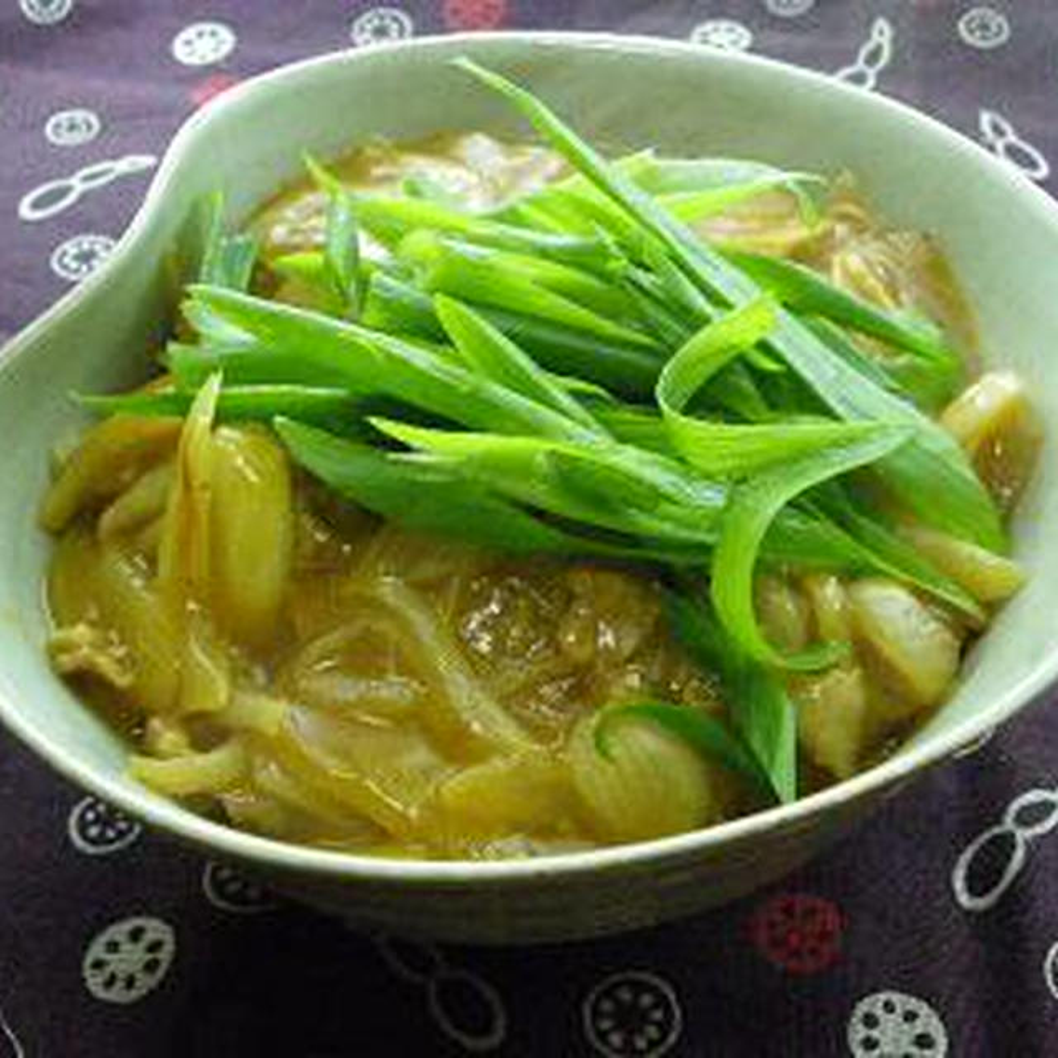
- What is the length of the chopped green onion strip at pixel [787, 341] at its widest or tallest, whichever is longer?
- Tip to tip, the chopped green onion strip at pixel [787, 341] measures about 10.1 cm.
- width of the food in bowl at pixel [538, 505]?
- The true width of the food in bowl at pixel [538, 505] is 13.8 cm.
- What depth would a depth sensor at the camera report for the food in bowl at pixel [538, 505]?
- In camera coordinates, the food in bowl at pixel [538, 505] has a depth of 41.0 cm.
